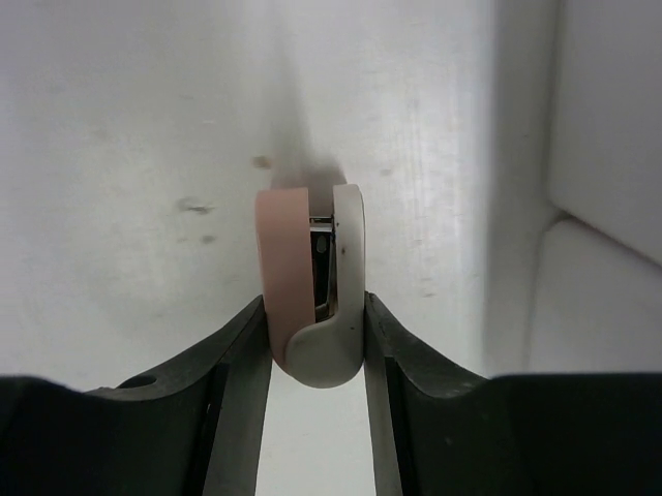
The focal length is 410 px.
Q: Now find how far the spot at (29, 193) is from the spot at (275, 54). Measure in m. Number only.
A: 0.09
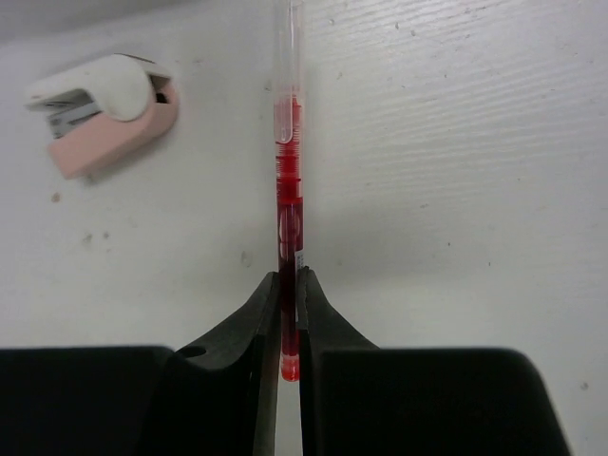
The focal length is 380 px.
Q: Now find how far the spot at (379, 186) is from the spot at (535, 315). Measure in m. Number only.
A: 0.10
